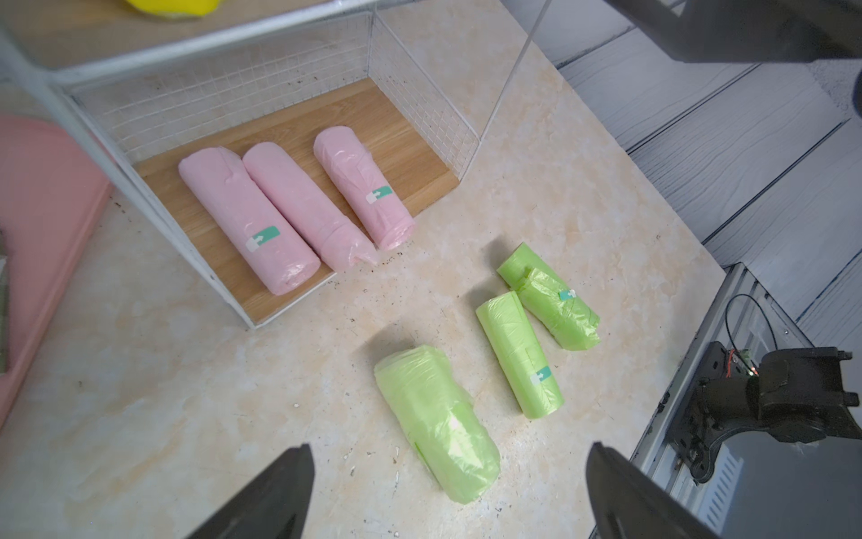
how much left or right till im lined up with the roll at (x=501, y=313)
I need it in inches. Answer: Right 2.6 inches
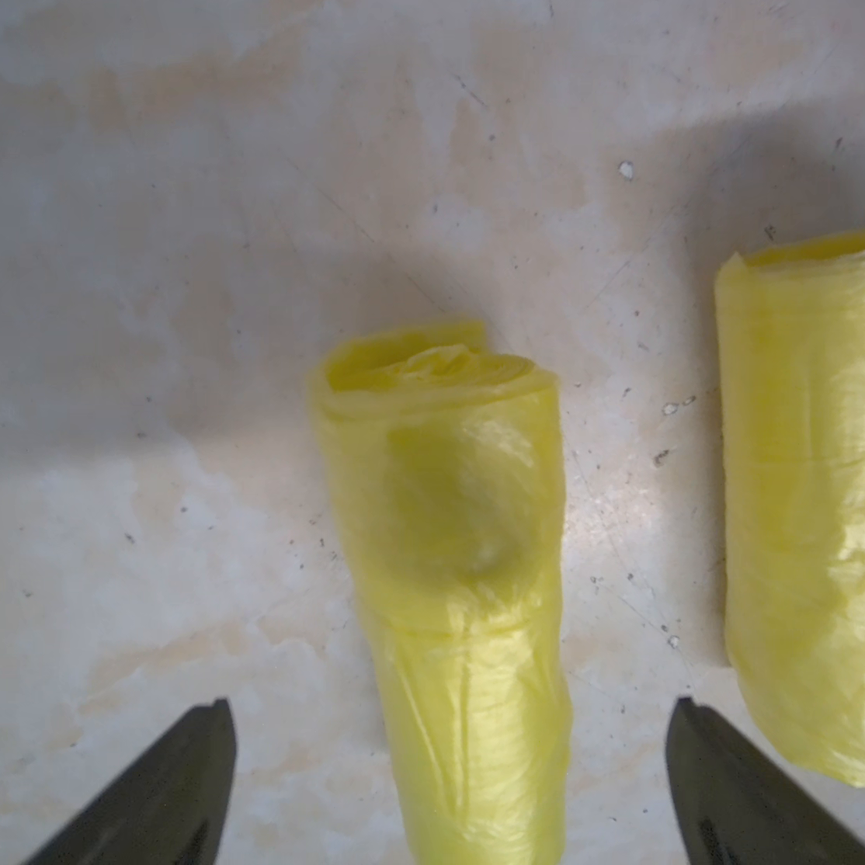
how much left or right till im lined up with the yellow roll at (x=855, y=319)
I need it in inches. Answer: Right 3.4 inches
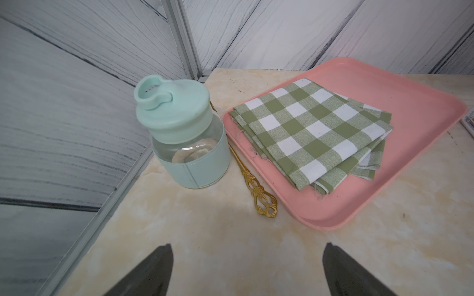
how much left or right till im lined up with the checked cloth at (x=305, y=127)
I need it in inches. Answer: Right 3.4 inches
